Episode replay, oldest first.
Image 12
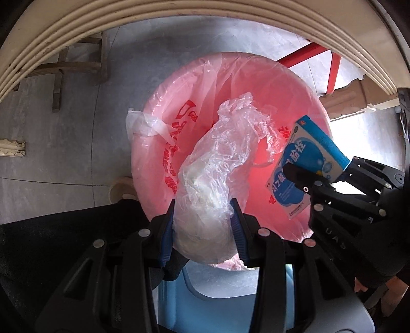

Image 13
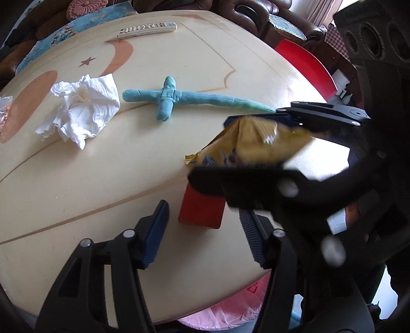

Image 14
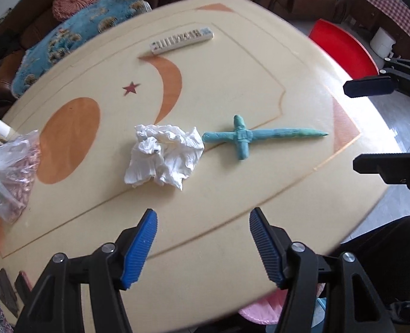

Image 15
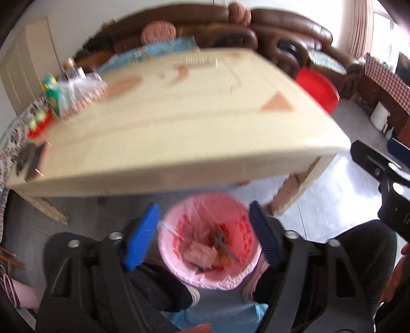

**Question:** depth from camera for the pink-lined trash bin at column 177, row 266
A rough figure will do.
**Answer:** approx. 0.33 m

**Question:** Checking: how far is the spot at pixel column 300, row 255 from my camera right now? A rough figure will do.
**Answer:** approx. 0.06 m

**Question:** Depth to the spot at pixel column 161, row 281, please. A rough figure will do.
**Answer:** approx. 0.32 m

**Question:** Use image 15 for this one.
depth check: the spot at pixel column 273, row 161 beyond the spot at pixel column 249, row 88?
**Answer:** no

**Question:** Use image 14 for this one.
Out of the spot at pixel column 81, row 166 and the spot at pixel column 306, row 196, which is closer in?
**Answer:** the spot at pixel column 306, row 196

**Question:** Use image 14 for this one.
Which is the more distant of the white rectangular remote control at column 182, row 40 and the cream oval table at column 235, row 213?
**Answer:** the white rectangular remote control

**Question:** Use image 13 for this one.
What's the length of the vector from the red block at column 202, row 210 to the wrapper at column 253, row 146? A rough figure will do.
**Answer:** approx. 0.06 m

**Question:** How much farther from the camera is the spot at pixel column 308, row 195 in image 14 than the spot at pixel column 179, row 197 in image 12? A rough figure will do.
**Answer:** 0.13 m

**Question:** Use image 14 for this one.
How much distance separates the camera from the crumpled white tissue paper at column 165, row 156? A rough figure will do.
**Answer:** approx. 0.22 m

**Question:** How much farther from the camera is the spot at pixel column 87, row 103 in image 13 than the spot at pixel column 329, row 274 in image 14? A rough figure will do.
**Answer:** 0.06 m

